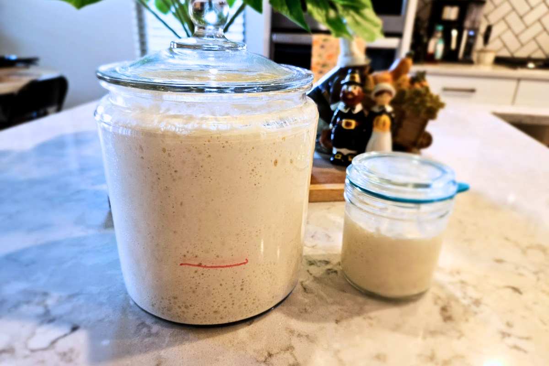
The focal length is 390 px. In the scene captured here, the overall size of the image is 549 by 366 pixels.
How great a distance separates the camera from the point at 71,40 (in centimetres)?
258

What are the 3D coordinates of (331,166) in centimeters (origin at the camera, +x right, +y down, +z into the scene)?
(11, -3, 74)

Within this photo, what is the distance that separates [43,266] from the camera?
0.47m

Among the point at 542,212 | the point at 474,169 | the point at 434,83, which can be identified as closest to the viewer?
the point at 542,212

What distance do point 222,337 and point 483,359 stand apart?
0.24 m

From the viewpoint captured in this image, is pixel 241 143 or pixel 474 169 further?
pixel 474 169

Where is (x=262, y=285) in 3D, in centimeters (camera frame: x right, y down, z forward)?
(-1, 10, 38)

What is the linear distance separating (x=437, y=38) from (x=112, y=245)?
229cm

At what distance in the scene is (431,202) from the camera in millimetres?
396

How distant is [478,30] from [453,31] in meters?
0.22

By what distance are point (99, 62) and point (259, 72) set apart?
8.67 ft

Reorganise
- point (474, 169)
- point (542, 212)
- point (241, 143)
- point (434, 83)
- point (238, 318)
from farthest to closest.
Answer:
1. point (434, 83)
2. point (474, 169)
3. point (542, 212)
4. point (238, 318)
5. point (241, 143)

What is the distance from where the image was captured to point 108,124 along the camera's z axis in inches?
13.4

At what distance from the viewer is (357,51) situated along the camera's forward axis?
2.63 ft

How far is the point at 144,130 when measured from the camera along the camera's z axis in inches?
12.4

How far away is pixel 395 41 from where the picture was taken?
201cm

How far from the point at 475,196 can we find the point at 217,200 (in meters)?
0.55

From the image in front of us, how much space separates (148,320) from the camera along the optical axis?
1.26ft

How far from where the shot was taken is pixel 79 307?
0.40 metres

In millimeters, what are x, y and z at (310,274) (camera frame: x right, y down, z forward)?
(44, 110, 468)

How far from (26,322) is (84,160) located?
1.62ft

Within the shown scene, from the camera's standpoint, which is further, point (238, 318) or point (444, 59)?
point (444, 59)

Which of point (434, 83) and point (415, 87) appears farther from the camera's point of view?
point (434, 83)
